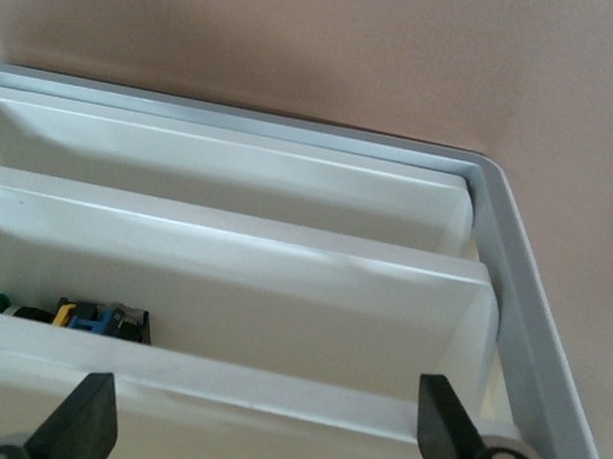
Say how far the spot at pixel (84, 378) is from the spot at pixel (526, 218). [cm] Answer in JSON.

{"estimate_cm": 23.6}

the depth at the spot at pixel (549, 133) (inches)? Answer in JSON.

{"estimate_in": 9.8}

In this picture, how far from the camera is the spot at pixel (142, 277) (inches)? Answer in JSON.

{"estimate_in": 8.9}

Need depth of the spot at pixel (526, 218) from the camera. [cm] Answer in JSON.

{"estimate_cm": 28.4}

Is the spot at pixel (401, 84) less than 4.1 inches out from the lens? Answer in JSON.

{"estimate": false}

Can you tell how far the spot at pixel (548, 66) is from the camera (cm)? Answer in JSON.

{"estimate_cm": 22.9}

